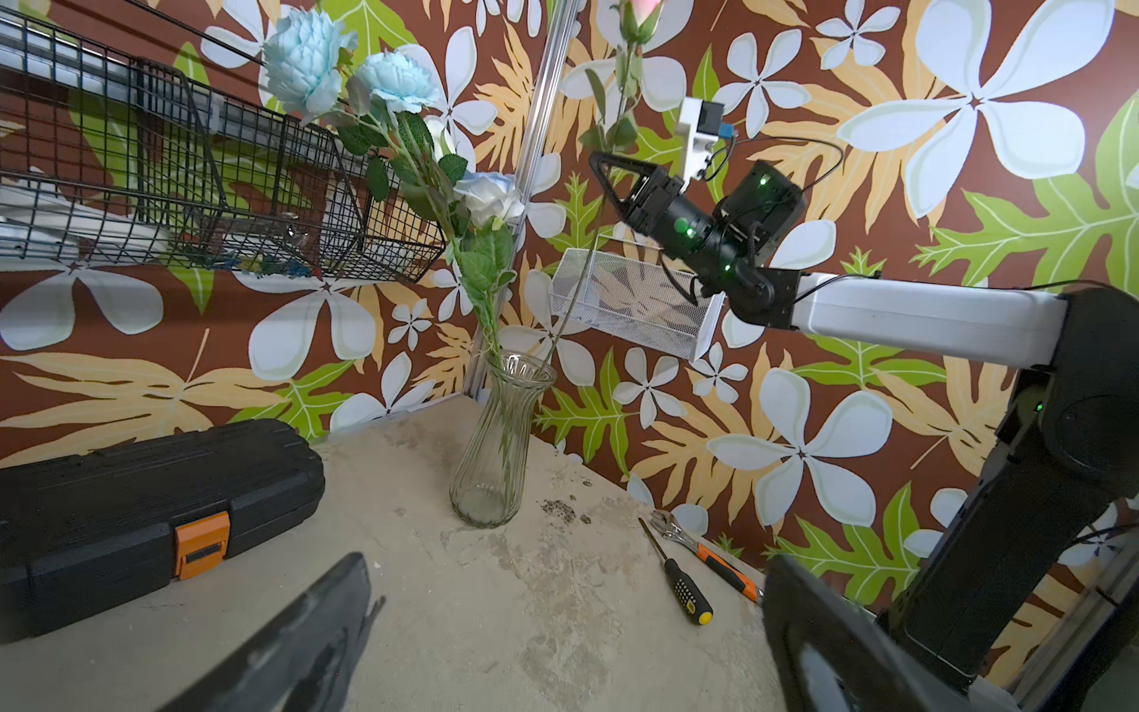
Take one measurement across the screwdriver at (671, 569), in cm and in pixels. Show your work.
Physical size ≈ 18.2 cm
Edges: (638, 520), (707, 623)
Size in pixels = √((707 - 638)² + (623 - 520)²) = 124 px
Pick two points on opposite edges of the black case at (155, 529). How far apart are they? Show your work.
Physical size ≈ 13.9 cm
Edges: (138, 443), (167, 583)
Size in pixels = √((167 - 138)² + (583 - 443)²) = 143 px
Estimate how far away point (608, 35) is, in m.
0.74
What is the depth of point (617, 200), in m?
0.45
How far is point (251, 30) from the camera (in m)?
0.39
